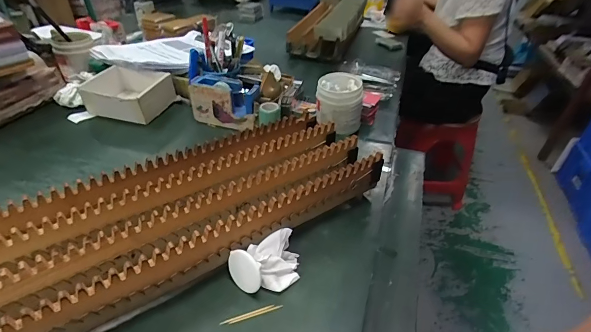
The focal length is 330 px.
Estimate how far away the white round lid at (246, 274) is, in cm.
39.2
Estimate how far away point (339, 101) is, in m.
0.673
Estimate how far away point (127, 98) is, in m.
0.673
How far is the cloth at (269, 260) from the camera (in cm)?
41.6
